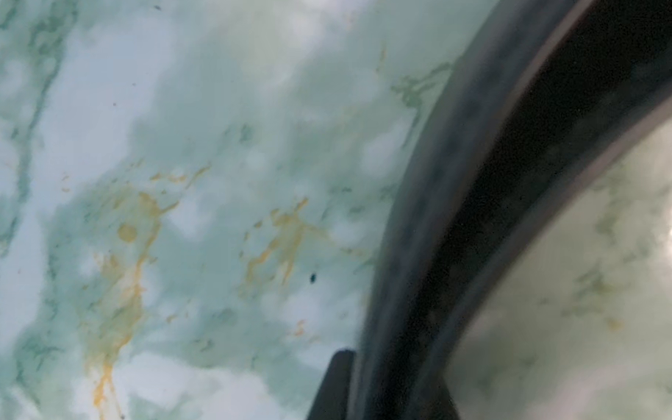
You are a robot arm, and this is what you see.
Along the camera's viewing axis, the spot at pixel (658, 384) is 0.087 metres out.
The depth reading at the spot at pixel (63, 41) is 0.100 metres.
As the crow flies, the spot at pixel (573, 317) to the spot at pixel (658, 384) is 0.017 metres.
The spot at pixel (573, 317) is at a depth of 0.087 metres.
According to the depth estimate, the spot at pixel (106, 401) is 0.139 metres from the camera.
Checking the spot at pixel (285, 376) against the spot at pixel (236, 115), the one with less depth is the spot at pixel (236, 115).
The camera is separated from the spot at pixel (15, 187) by 0.121 metres.
